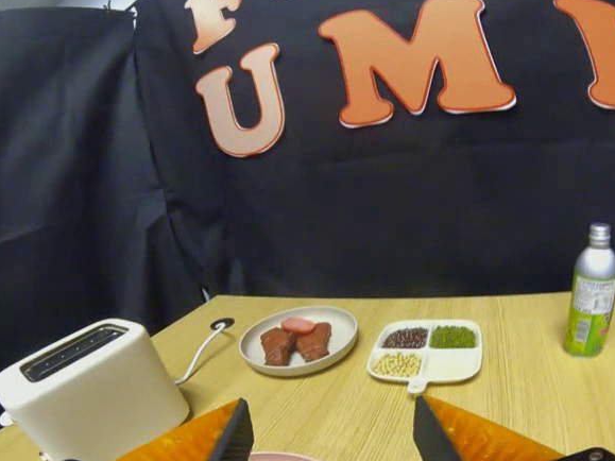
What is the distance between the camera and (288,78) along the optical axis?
79.6 cm

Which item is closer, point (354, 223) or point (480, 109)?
point (480, 109)

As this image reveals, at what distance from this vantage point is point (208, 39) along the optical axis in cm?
89.8

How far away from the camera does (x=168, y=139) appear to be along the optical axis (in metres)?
1.093

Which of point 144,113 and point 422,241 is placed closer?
point 422,241

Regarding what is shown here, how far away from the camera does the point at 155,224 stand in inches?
43.92

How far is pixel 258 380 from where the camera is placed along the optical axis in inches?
18.50

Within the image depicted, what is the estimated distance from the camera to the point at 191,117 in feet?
3.397

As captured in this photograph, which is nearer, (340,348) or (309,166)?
(340,348)

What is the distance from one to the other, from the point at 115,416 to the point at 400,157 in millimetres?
715

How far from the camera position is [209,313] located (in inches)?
31.46

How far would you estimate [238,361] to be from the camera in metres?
0.542

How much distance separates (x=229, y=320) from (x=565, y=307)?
67.0 centimetres

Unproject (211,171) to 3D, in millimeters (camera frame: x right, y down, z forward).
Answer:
(-309, -222, 1086)

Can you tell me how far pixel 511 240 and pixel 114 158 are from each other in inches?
47.00

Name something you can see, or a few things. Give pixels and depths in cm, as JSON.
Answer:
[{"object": "toaster", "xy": [91, 387], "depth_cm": 27.7}]

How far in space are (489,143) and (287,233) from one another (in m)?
0.590

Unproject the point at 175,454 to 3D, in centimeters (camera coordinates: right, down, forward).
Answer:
(-4.5, 8.1, 8.5)
